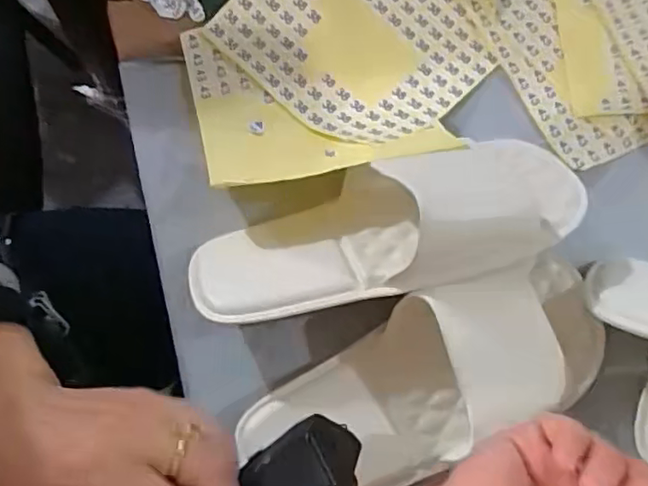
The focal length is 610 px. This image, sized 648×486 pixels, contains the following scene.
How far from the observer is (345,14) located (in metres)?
0.442

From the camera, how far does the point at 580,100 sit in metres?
0.429

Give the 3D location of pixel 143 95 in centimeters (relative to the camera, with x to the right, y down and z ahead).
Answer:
(-12.7, -10.4, 43.2)

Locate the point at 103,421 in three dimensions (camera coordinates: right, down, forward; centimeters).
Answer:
(-9.4, 7.6, 26.0)

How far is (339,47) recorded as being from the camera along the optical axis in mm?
434

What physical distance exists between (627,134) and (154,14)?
13.77 inches

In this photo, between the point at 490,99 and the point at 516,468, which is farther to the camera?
the point at 490,99

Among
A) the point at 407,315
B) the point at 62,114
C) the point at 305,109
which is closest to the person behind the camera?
the point at 407,315

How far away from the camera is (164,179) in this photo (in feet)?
1.366

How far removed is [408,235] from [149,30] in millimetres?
250

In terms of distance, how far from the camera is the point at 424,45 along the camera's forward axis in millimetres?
443

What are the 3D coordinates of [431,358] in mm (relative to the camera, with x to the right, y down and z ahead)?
(65, 70, 371)

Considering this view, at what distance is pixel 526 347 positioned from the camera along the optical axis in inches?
13.81

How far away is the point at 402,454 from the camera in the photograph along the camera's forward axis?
1.146 ft

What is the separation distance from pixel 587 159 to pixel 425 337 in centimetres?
17.1

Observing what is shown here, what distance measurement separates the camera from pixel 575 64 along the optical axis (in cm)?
44.0

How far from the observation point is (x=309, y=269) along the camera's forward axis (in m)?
0.353

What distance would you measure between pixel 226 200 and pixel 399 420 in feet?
0.573

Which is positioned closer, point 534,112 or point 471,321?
point 471,321

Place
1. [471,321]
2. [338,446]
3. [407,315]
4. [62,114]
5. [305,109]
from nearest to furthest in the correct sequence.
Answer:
1. [338,446]
2. [471,321]
3. [407,315]
4. [305,109]
5. [62,114]

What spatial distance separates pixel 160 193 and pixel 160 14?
0.141m

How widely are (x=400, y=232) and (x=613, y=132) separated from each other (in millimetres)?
180
